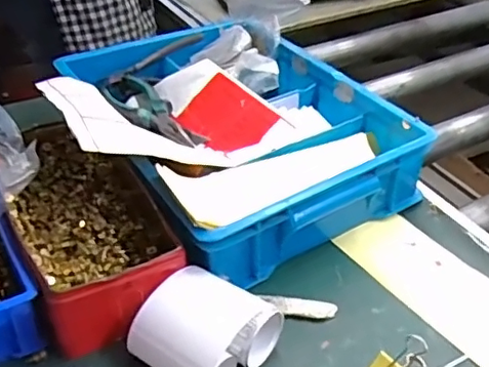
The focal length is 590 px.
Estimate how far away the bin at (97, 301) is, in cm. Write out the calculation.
Opposite edges: (42, 127), (123, 337)
Physical span ≈ 20.9 cm
Span in the image = √((123 - 42)² + (337 - 127)²) = 225 px
Distance = focal length · physical span / span in the image = 590 · 20.9 / 225 = 54.8 cm
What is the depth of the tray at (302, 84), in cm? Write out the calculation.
Opposite edges: (94, 50), (257, 284)
Physical span ≈ 32.1 cm
Span in the image = √((257 - 94)² + (284 - 50)²) = 285 px
Distance = focal length · physical span / span in the image = 590 · 32.1 / 285 = 66.5 cm
